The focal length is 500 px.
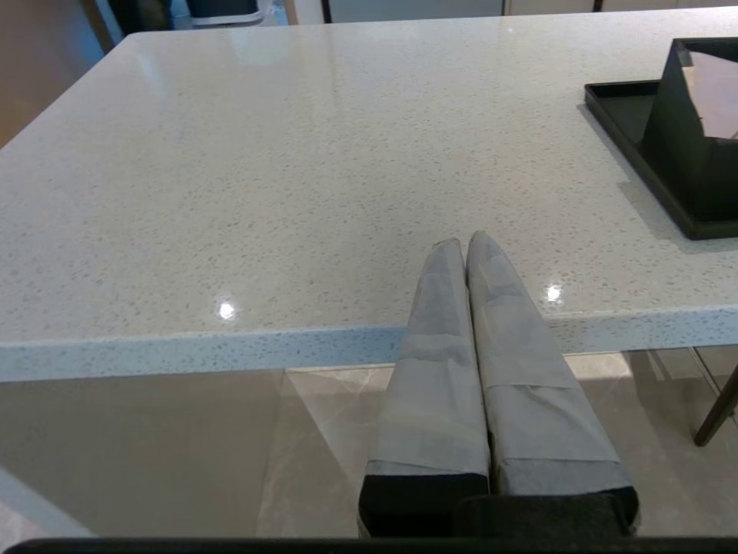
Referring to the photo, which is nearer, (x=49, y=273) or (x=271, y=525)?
(x=49, y=273)

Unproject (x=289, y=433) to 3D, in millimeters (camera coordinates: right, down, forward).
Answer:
(-197, 395, 1296)

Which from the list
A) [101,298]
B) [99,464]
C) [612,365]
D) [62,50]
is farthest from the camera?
[62,50]

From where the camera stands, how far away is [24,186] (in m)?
0.495

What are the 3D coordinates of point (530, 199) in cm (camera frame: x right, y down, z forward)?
(13.3, -6.4, 40.4)

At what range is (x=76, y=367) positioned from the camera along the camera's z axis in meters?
0.363

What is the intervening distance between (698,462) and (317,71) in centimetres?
116.5

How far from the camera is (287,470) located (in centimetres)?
122.9

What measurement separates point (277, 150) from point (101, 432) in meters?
0.354

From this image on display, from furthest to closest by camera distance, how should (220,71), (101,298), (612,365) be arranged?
(612,365), (220,71), (101,298)

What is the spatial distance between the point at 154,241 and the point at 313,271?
13.8cm

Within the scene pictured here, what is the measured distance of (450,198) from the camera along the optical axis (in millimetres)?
416

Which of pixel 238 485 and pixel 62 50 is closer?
pixel 238 485

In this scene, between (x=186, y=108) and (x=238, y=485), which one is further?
(x=238, y=485)

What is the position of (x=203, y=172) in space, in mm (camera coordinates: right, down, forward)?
(-151, -96, 481)

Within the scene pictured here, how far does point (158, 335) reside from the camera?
0.343 meters

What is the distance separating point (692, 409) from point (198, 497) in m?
1.135

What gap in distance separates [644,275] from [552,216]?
0.086m

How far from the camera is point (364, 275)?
35.7cm

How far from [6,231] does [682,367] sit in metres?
1.431

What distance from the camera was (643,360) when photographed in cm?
128.5

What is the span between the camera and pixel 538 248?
359 mm

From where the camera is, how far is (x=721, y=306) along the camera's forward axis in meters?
0.301
